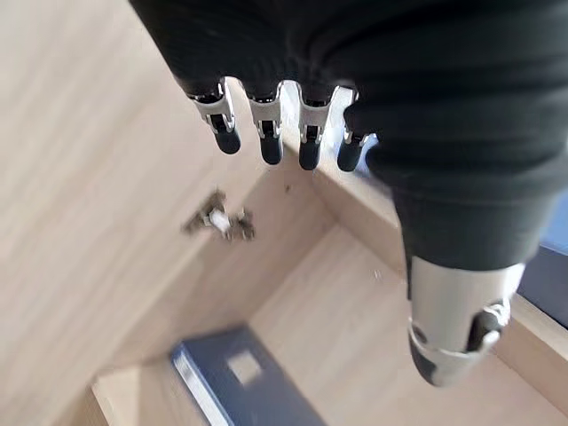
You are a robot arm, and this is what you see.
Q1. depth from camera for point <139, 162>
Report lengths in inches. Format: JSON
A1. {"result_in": 9.4}

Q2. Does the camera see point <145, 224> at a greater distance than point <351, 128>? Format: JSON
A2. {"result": true}

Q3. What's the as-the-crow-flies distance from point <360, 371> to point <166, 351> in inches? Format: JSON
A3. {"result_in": 13.4}

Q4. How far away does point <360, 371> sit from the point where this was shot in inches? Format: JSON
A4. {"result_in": 20.3}

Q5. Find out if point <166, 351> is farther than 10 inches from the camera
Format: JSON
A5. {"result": true}

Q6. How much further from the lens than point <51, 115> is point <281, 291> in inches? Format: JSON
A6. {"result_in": 16.0}

